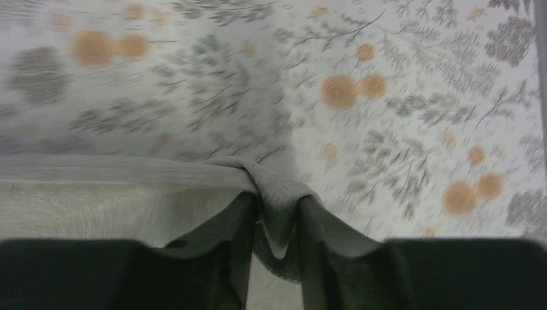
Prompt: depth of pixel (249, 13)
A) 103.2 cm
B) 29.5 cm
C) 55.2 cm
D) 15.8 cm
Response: B) 29.5 cm

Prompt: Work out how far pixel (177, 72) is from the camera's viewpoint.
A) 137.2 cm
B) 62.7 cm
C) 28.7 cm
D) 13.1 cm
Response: C) 28.7 cm

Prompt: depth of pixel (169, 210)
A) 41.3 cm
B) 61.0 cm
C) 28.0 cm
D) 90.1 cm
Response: C) 28.0 cm

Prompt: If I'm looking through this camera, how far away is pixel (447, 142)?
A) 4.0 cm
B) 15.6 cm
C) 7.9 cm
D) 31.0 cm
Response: D) 31.0 cm

